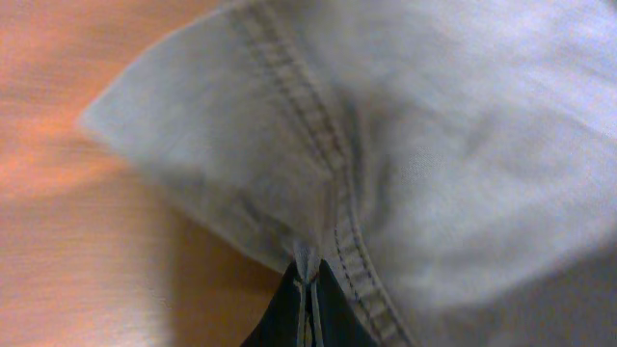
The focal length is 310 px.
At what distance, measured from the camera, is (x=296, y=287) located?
0.075 metres

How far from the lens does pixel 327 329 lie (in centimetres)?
5.8

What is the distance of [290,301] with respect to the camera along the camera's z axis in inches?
2.69
